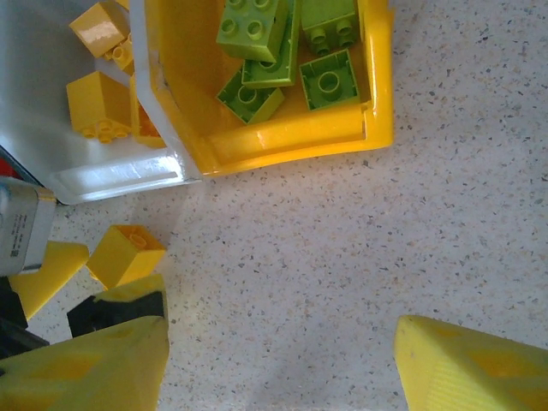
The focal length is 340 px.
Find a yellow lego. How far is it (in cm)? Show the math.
Pixel: (98, 98)
Opposite edges: (95, 72), (104, 143)
Size in the image = √((104 − 95)² + (143 − 72)²) = 72 px
Real size ≈ 5.4 cm
Depth = focal length × real size / size in the image = 340 × 5.4 / 72 = 25.5 cm
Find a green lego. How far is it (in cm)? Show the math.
Pixel: (252, 27)
Opposite edges: (221, 22), (283, 32)
Size in the image = √((283 − 221)² + (32 − 22)²) = 63 px
Real size ≈ 3.5 cm
Depth = focal length × real size / size in the image = 340 × 3.5 / 63 = 18.9 cm
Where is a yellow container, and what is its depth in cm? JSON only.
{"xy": [183, 70], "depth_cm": 19.4}
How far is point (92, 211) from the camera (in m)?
0.284
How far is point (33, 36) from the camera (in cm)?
23.7
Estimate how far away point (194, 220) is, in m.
0.254
